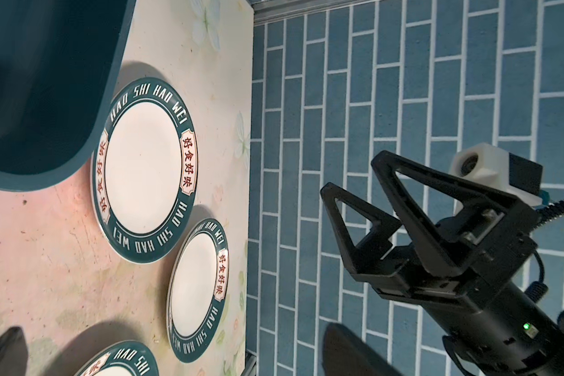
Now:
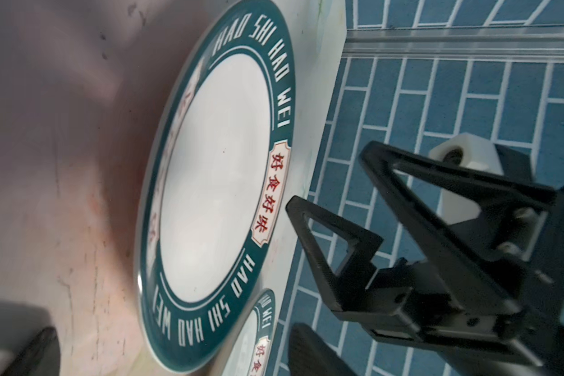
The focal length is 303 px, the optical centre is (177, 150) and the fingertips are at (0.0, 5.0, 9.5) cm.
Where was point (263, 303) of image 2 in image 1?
[210, 227]
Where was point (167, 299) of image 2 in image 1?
[124, 232]
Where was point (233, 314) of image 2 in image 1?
[176, 235]
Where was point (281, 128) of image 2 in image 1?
[182, 123]
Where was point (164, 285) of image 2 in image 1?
[120, 227]
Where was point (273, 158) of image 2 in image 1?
[183, 141]
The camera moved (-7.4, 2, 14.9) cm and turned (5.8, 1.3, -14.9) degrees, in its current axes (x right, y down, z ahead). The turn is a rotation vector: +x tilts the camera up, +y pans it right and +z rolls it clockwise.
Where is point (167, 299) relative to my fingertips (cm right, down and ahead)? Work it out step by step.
Same point in image 1: (124, 232)
Lens distortion: small
With the camera's turn undone = (124, 232) rotated by (-5.8, -1.3, 14.9) degrees = (91, 248)
Shift in x = 91 - 167 = -76 px
Pixels from centre = 91 - 177 = -86 px
Depth = (focal length * move right - pixels from centre * move ahead) / shift = (303 * (-7.4) - (-86) * 14.9) / (-76) = (-2242.2 - (-1281.4)) / (-76) = -960.8 / (-76) = 12.6 cm
Right of the camera ~ -0.4 cm
Down from the camera ~ 5.8 cm
Offset = (right, down, depth) - fingertips = (-0.4, 5.8, 12.6) - (0.0, 5.0, 9.5) = (-0.4, 0.8, 3.1) cm
Between the fingers? no
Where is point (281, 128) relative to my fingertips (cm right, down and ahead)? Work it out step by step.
Same point in image 1: (182, 123)
Lens distortion: small
With the camera's turn undone = (182, 123) rotated by (-5.8, -1.3, 14.9) degrees = (178, 155)
Shift in x = 178 - 281 = -103 px
Pixels from centre = 178 - 177 = 1 px
Depth = (focal length * move right - pixels from centre * move ahead) / shift = (303 * (-7.4) - 1 * 14.9) / (-103) = (-2242.2 - 14.9) / (-103) = -2257.1 / (-103) = 21.9 cm
Right of the camera = (x - centre x) * depth / focal length = (281 - 177) * 21.9 / 303 = 7.5 cm
Down from the camera = (y - centre y) * depth / focal length = (128 - 150) * 21.9 / 303 = -1.6 cm
Offset = (right, down, depth) - fingertips = (7.5, -1.6, 21.9) - (0.0, 5.0, 9.5) = (7.5, -6.6, 12.4) cm
Between the fingers? no
